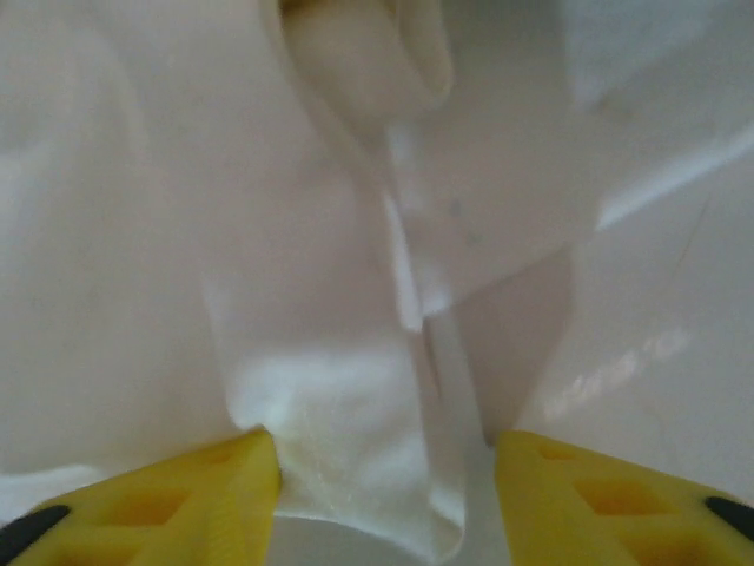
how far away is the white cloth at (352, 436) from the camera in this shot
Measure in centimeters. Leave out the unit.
8.8
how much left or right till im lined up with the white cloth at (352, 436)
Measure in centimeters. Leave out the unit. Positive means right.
-0.6
